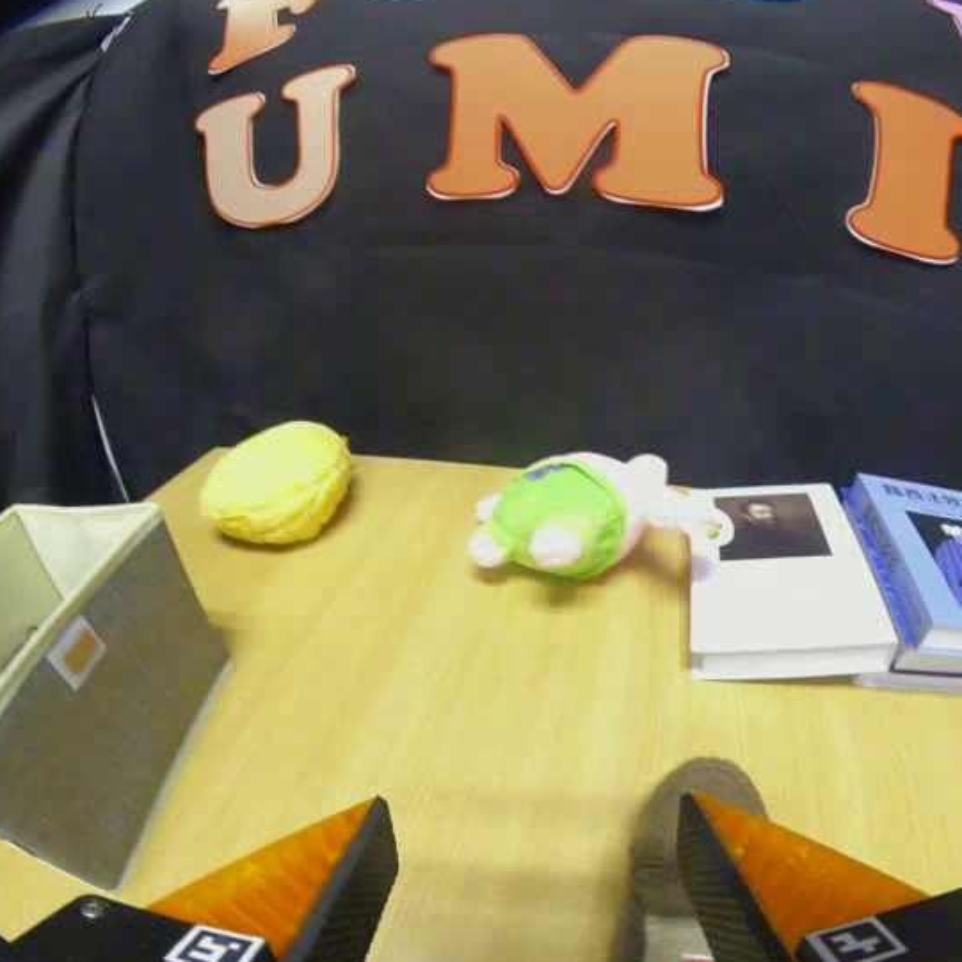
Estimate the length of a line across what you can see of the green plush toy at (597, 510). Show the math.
Physical span ≈ 18.4 cm
Opposite edges: (469, 544), (672, 491)
Apparent span = sqrt((672 - 469)^2 + (544 - 491)^2) = 210 px
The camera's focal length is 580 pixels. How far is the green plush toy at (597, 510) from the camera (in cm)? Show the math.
Distance from the camera = focal length * physical span / apparent span = 580 * 18.4 / 210 = 50.8 cm
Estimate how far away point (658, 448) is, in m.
0.732
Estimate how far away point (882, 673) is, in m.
0.400
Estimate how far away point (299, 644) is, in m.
0.467
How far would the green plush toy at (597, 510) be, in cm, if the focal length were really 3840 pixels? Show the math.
Distance from the camera = focal length * physical span / apparent span = 3840 * 18.4 / 210 = 336.5 cm
